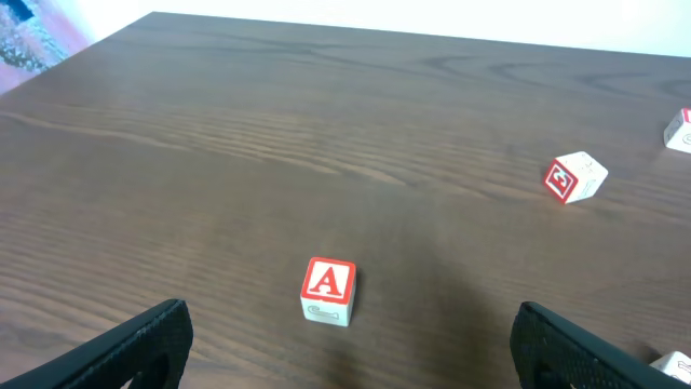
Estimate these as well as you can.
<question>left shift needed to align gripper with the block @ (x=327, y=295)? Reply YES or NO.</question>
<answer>YES</answer>
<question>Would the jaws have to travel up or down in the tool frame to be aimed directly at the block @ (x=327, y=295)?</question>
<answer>Down.</answer>
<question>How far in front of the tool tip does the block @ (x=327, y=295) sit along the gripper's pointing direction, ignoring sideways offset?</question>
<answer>Approximately 9.4 cm.</answer>
